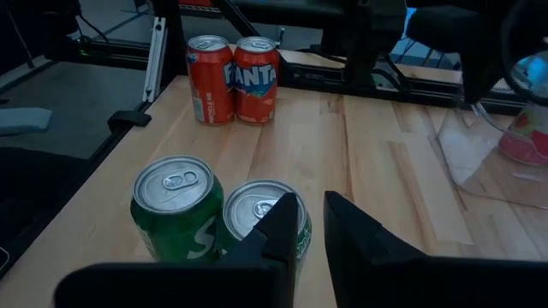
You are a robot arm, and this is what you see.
in gripper-cam coordinates, is the red can at [210, 64] an up move or a down move? Reply in plain English.
=> Up in the wrist-cam view.
Am I, at my fingertips, closer than 5 cm to the green can at [252, 200]? True or false?
=> False
Going 50 cm along the direction the fingers point: short of the red can at [210, 64] still? True or false?
=> False
How far do the fingertips need to slide left or right to match up with the red can at [210, 64]? Report lengths in cm. Reply in plain English.
=> 10.2 cm to the left, approximately.
